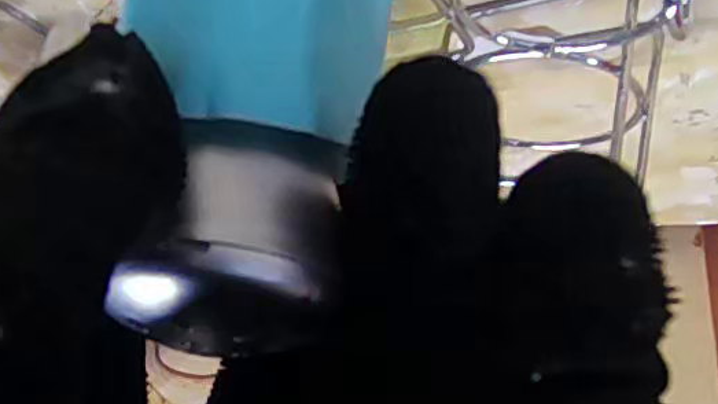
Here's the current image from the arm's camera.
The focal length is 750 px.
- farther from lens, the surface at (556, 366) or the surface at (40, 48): The surface at (40, 48).
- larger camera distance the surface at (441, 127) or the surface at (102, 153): The surface at (441, 127).
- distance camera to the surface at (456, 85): 10.7 cm.
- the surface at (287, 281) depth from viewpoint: 9.9 cm.
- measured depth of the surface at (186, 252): 9.4 cm.
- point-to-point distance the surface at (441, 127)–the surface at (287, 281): 2.9 cm.
